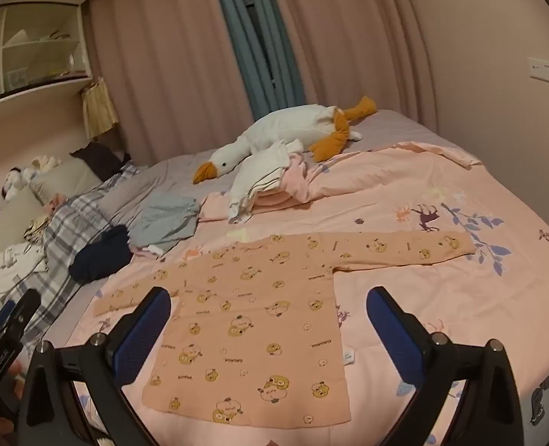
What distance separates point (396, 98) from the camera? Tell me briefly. Somewhere near 120.4 centimetres.
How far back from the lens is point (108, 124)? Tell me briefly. I'd say 124.7 centimetres.
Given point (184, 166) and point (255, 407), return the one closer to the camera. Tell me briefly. Point (255, 407), by the look of it.
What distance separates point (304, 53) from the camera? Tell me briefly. Point (304, 53) sits about 111.3 centimetres away.
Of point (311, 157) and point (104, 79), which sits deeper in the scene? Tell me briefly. That would be point (104, 79).
